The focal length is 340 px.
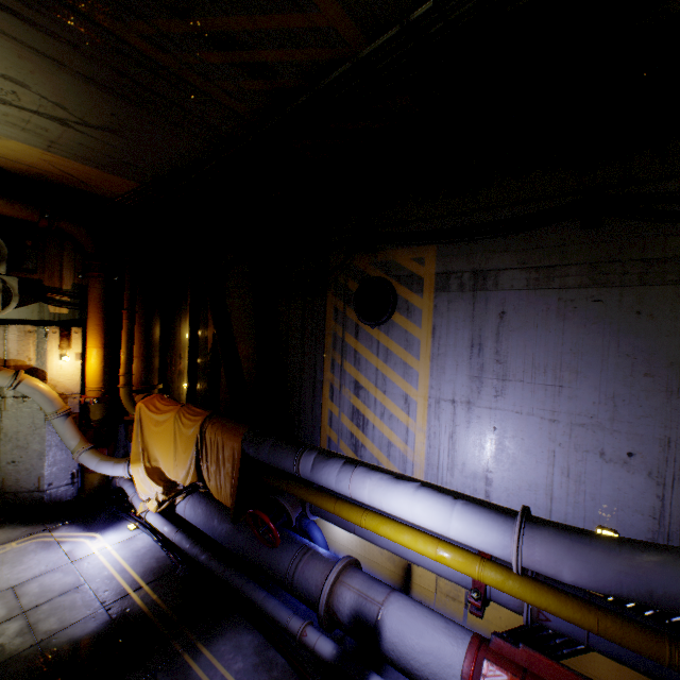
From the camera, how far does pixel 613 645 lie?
3256 mm

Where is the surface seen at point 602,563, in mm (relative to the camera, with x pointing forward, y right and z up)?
(2947, 2280, -1939)

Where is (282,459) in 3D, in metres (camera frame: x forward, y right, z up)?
(5.31, -0.90, -1.87)

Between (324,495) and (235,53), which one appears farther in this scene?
(324,495)

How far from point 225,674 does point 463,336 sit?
17.2ft

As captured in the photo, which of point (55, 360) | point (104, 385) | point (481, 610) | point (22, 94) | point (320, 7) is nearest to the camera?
point (320, 7)

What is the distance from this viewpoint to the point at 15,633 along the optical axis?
4.55 meters

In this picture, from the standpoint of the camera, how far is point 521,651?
3.68 metres

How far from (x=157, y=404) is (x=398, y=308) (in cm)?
600

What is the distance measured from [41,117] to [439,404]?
7.20m

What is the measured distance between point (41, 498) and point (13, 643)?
401 centimetres

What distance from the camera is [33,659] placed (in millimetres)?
4219

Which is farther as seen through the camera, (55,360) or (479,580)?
(55,360)

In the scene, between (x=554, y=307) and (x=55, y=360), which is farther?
(x=55, y=360)

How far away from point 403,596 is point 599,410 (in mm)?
3419

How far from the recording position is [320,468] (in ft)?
16.0

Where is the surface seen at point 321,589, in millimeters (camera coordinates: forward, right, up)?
(4801, -263, -3518)

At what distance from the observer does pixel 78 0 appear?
3.12 m

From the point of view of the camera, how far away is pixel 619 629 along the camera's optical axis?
298 centimetres

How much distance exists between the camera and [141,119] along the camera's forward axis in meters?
4.91

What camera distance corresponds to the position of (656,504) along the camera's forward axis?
363cm

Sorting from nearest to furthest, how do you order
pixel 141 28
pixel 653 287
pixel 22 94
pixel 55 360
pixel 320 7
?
pixel 320 7
pixel 141 28
pixel 653 287
pixel 22 94
pixel 55 360

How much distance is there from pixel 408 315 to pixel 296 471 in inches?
116
